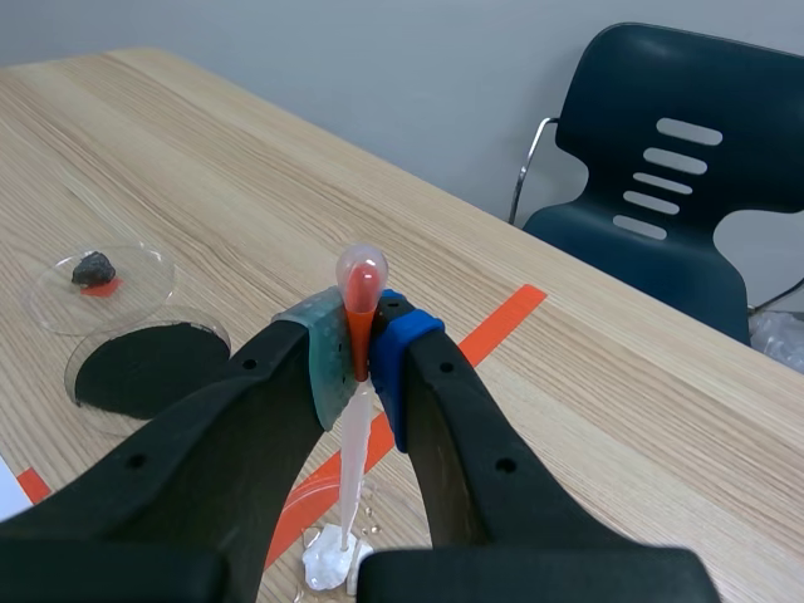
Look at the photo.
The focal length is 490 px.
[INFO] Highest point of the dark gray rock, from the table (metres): 0.02
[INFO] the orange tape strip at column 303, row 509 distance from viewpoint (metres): 0.24
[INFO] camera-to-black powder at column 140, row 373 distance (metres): 0.29
